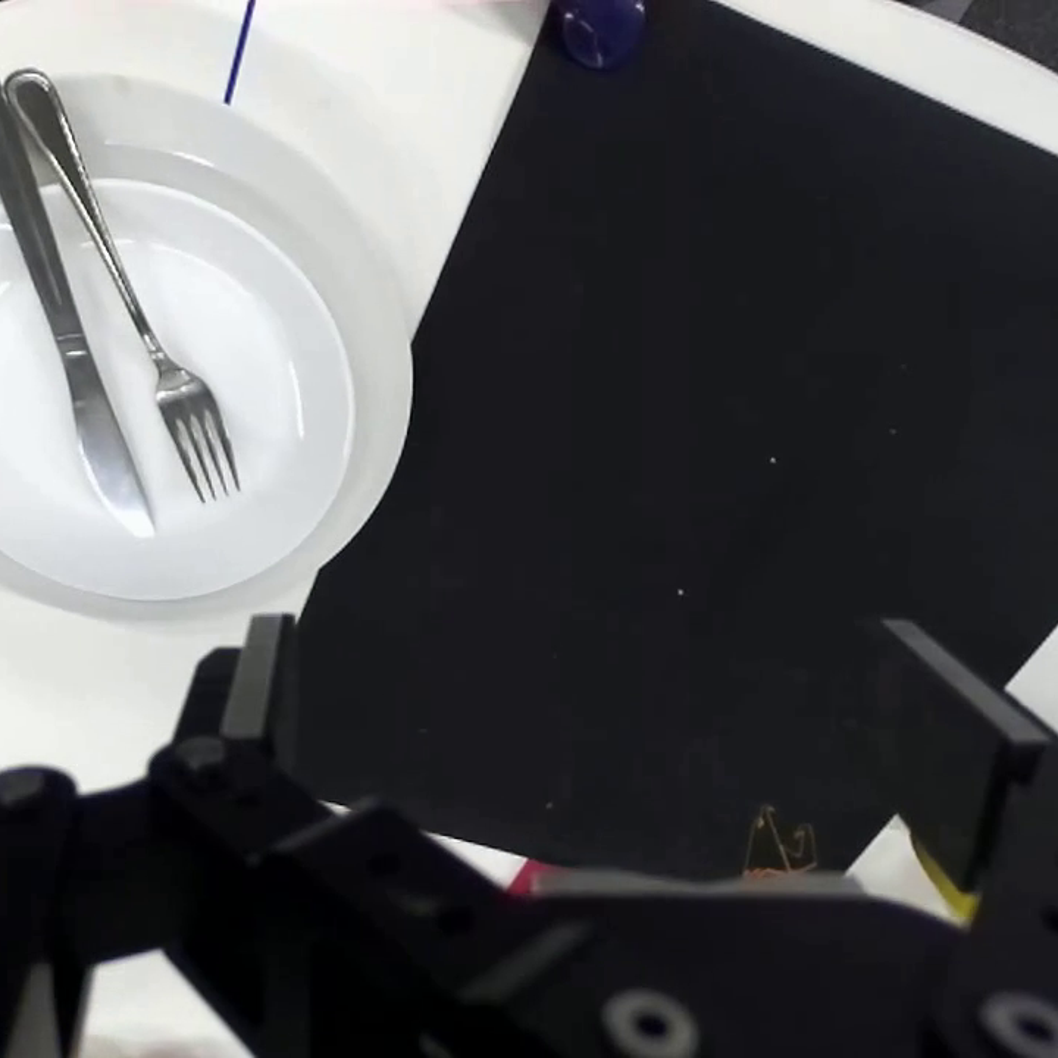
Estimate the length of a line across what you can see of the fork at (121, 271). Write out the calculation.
True span: about 18.4 cm
Endpoints: (24, 69), (227, 491)
Span in the image = sqrt((227 - 24)^2 + (491 - 69)^2) = 468 px
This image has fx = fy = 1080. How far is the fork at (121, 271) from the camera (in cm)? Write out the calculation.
Distance = focal length * true span / span in the image = 1080 * 18.4 / 468 = 42.5 cm
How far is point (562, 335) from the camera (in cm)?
46.0
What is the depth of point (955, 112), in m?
0.418
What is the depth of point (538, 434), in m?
0.483
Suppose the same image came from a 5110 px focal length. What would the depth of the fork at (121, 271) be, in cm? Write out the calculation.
Distance = focal length * true span / span in the image = 5110 * 18.4 / 468 = 200.9 cm
